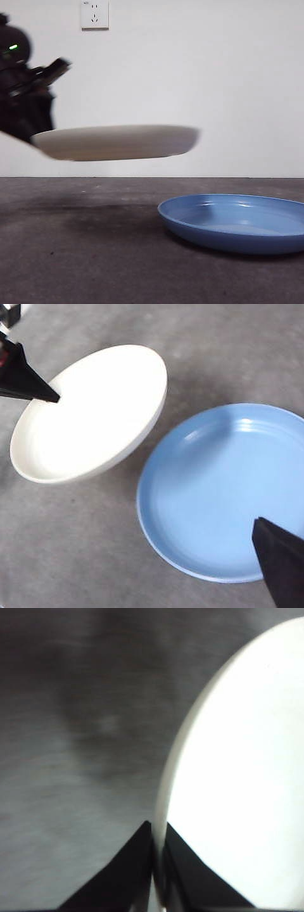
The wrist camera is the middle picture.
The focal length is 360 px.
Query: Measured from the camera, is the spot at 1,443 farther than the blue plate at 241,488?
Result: yes
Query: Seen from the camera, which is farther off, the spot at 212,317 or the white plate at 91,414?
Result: The farther one is the spot at 212,317.
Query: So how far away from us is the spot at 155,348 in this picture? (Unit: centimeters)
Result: It's 57 cm away.
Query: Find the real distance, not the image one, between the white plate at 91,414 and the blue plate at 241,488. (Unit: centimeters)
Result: About 19 cm apart.
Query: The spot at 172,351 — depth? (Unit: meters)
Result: Looks like 0.55 m.
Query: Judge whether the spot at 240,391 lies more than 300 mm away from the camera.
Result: yes
